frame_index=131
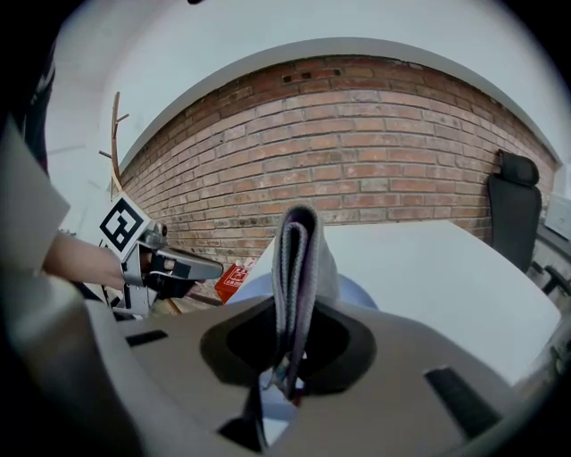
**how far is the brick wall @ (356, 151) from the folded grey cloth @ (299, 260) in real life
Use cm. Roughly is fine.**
about 52 centimeters

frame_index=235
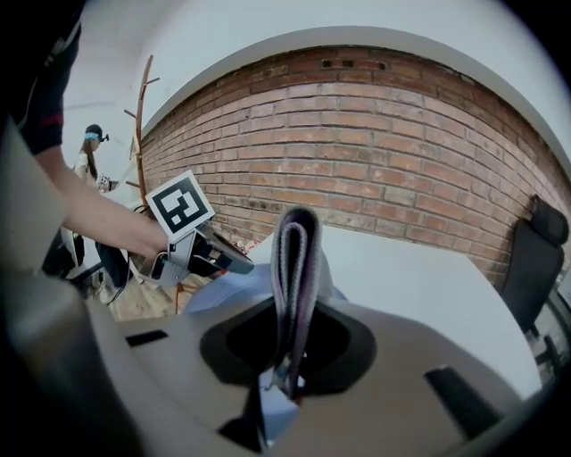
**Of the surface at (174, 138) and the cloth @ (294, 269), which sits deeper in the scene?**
the surface at (174, 138)

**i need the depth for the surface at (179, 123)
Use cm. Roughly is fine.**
about 66 centimeters

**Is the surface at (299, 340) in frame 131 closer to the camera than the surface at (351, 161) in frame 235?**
yep

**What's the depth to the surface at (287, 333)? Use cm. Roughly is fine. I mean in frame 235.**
about 8 centimeters

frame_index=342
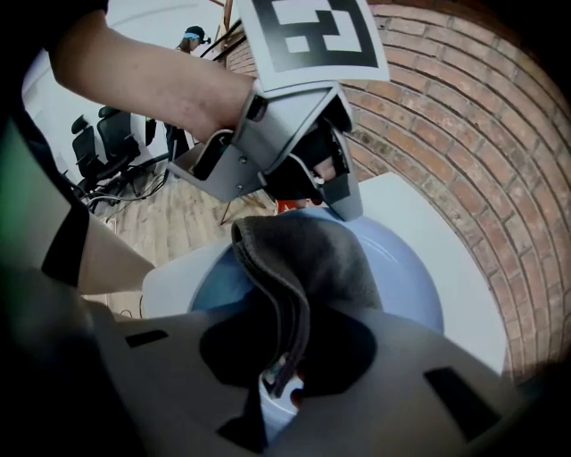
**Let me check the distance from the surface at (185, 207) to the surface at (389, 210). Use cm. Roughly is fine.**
about 142 centimeters

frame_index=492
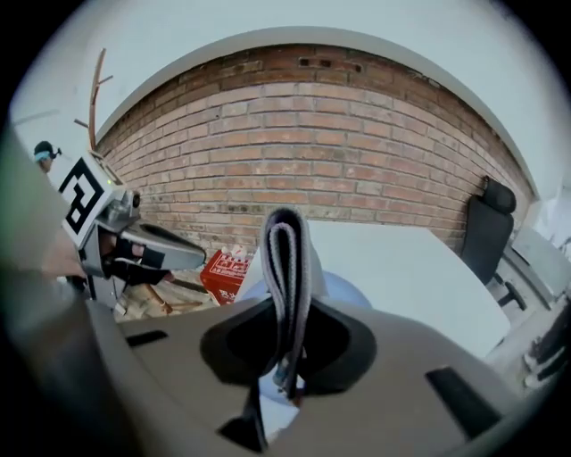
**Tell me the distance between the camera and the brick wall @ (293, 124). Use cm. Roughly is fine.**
about 42 centimeters

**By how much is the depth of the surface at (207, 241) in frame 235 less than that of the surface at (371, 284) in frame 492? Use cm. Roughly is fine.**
14 centimeters

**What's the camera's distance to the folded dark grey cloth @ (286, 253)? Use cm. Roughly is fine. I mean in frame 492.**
about 10 centimeters

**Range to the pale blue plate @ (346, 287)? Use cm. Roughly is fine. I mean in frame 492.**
about 26 centimeters

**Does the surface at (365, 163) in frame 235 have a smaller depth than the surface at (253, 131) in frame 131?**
yep

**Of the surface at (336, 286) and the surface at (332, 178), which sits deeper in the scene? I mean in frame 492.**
the surface at (332, 178)

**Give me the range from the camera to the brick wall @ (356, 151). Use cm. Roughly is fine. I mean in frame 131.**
about 44 centimeters

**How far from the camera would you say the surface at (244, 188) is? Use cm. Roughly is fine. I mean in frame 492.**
about 56 centimeters

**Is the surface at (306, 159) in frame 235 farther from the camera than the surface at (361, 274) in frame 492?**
yep

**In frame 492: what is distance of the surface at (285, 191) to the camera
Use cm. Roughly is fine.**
about 55 centimeters

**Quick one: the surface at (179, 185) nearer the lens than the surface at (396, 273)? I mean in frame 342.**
nope

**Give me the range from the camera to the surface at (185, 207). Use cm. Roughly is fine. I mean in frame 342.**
about 106 centimeters

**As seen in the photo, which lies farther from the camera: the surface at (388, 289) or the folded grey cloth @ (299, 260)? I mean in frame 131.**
the surface at (388, 289)

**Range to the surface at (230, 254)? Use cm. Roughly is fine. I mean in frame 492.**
about 69 centimeters

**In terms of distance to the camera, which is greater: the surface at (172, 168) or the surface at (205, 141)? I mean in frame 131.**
the surface at (172, 168)

